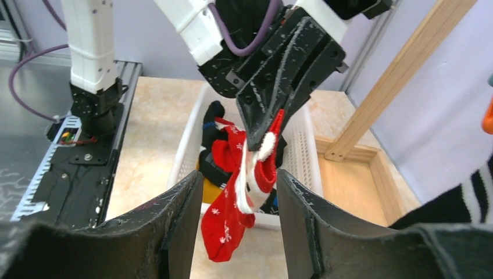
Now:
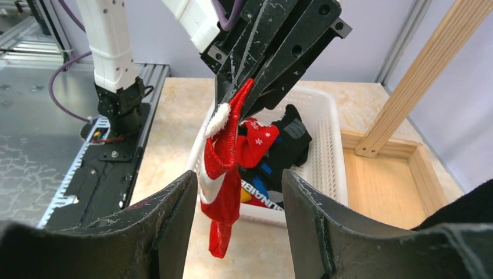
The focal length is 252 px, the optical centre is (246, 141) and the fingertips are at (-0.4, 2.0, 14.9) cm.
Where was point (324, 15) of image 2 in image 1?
[332, 58]
